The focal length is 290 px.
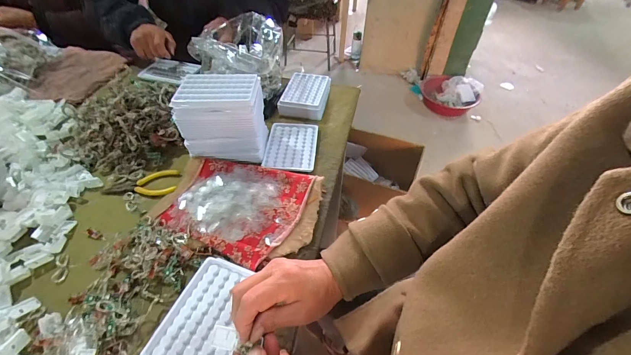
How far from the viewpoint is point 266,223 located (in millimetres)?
438

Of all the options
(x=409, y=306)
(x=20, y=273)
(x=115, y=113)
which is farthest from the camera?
(x=115, y=113)

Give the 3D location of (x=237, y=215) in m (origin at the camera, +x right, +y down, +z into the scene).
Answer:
(-0.118, 0.058, 0.440)

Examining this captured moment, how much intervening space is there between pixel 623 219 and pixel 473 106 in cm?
178.4

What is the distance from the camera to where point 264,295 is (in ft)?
0.892

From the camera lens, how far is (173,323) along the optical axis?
33.9cm

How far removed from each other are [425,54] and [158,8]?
1.458m

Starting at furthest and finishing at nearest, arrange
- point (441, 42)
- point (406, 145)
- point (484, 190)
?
1. point (441, 42)
2. point (406, 145)
3. point (484, 190)

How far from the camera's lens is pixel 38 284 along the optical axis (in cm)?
38.7

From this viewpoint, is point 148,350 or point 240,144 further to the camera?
point 240,144

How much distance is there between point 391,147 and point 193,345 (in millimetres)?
1114

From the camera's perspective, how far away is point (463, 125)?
1.740 m

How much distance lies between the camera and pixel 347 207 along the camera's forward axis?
1018 millimetres

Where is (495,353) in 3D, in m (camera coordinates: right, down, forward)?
(0.122, 0.118, 0.196)

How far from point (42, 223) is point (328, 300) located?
0.438 m

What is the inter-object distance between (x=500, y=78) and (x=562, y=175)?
203.4 cm

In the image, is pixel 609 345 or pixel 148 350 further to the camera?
pixel 148 350

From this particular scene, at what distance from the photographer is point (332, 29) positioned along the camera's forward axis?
7.444 ft

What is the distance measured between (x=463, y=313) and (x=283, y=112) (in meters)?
0.500

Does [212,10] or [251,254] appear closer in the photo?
[251,254]

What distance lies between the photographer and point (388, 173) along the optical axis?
1322 millimetres

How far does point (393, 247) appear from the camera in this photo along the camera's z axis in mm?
324

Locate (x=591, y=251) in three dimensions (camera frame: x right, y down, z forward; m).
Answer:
(0.129, 0.035, 0.136)
